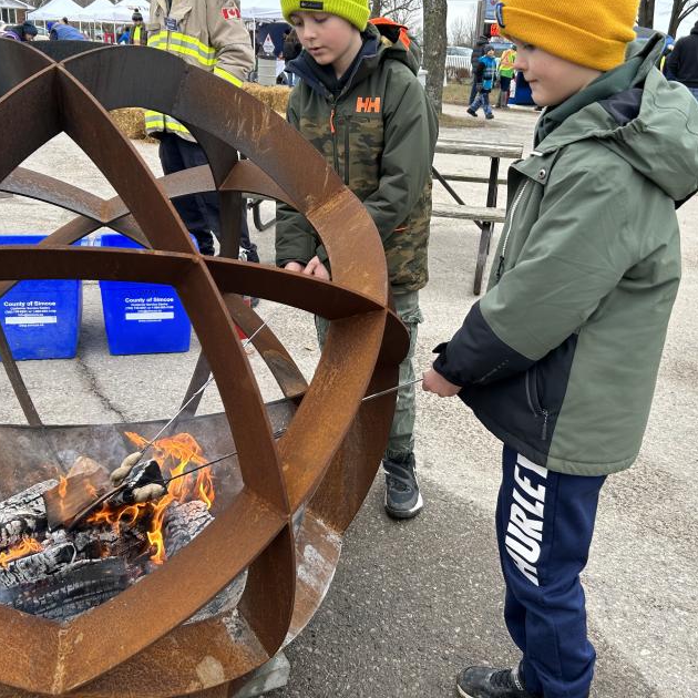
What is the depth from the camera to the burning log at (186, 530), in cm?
211.7
